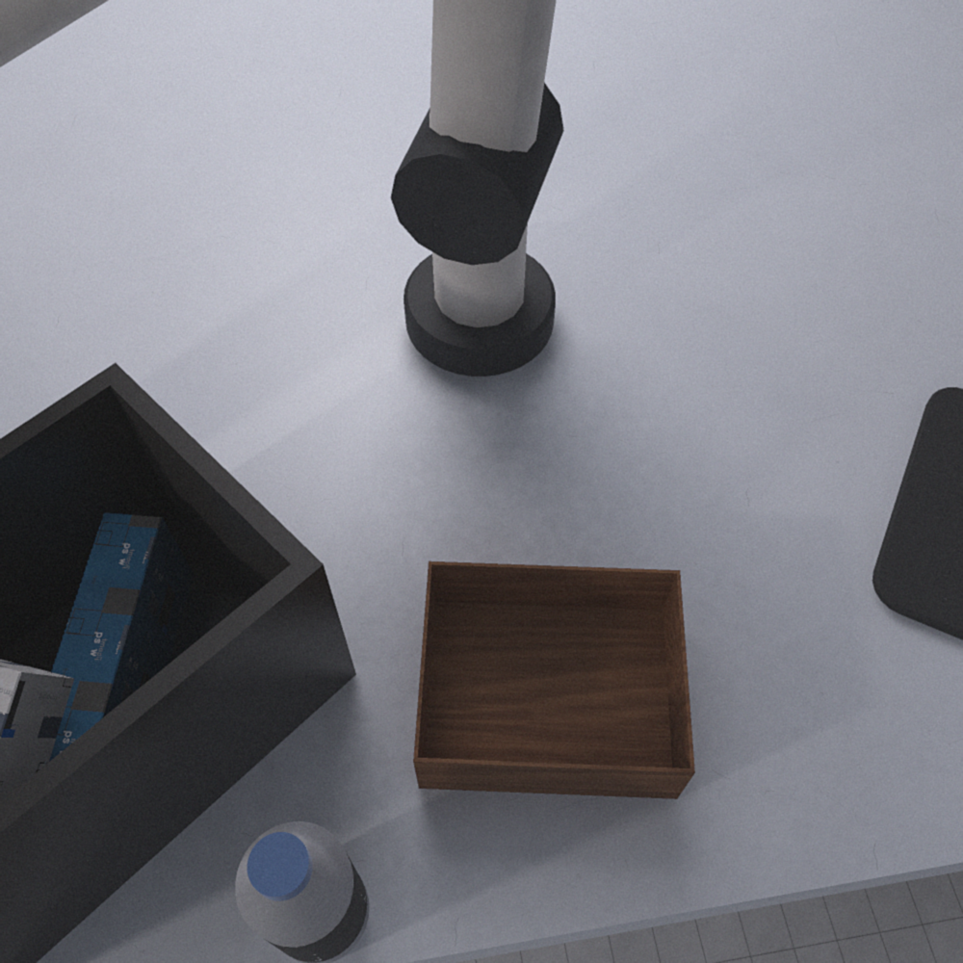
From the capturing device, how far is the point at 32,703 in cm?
53.6

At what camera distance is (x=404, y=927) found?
60.1 centimetres

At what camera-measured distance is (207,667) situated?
51.7 centimetres

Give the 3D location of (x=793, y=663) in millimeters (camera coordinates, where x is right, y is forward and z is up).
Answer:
(219, 691, -128)

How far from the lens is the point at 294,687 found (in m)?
0.618

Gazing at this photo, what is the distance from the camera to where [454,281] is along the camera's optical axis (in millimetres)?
769

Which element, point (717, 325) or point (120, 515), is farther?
point (717, 325)

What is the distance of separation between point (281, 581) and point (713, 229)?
22.65 inches

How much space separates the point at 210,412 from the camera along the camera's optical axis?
31.64 inches

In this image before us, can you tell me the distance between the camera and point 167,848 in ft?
2.051

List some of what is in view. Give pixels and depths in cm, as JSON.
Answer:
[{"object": "bin", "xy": [554, 681], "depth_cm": 68.1}]

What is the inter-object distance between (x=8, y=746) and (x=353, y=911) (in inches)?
8.13

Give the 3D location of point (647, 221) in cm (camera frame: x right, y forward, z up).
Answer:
(15.5, 92.0, 24.4)

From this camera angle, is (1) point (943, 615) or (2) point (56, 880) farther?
(1) point (943, 615)

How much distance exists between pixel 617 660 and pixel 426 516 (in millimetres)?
181

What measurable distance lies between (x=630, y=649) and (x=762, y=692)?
94 mm

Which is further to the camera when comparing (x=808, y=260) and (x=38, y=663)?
(x=808, y=260)

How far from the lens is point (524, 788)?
63.4 centimetres
